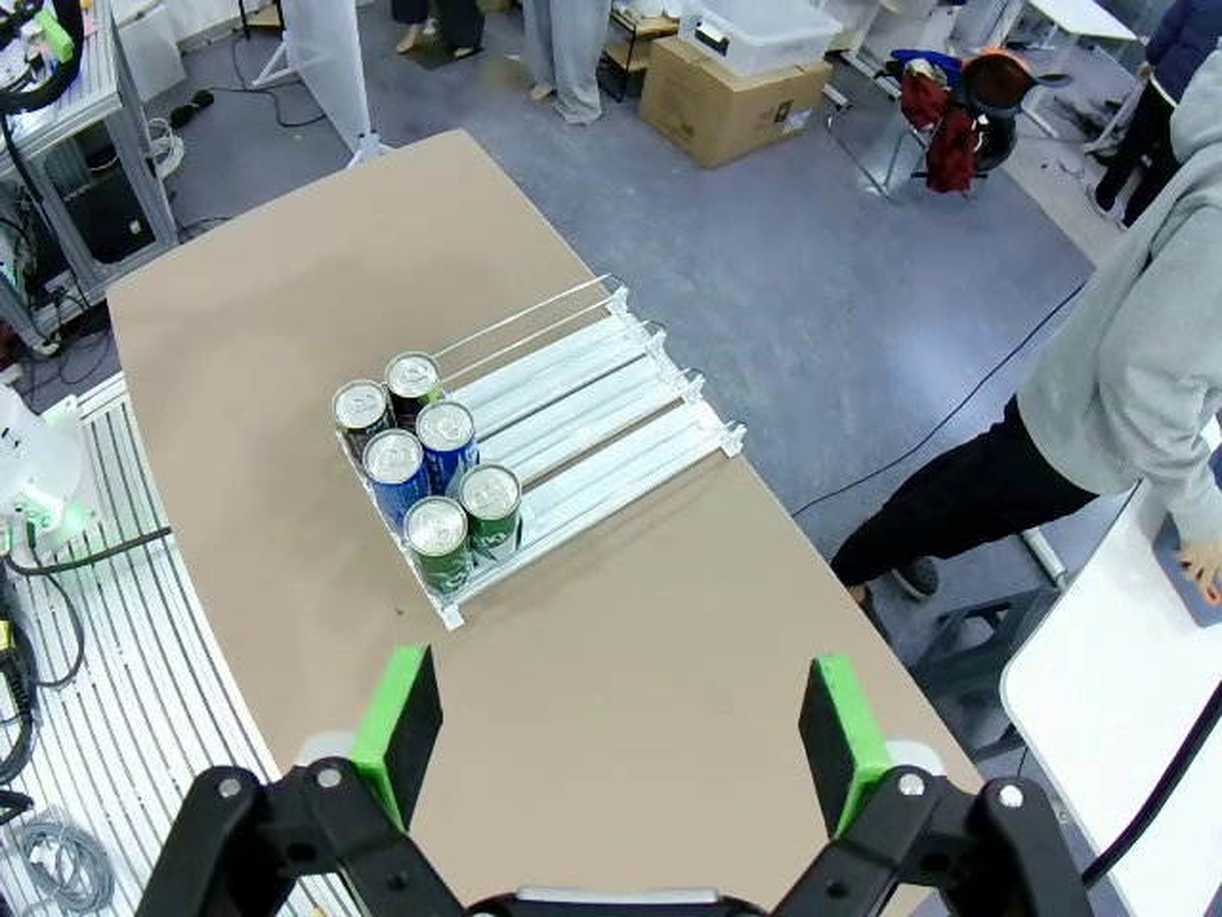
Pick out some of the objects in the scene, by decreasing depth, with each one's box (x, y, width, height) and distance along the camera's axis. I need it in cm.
1. cardboard box: [640, 36, 192, 132]; 206.5 cm
2. gray stool: [909, 588, 151, 174]; 144.8 cm
3. white can rack: [388, 275, 357, 355]; 77.3 cm
4. blue soda can: [416, 399, 61, 100]; 58.3 cm
5. blue soda can: [363, 430, 67, 105]; 56.4 cm
6. green soda can: [458, 464, 63, 100]; 56.3 cm
7. green soda can: [405, 497, 69, 97]; 54.3 cm

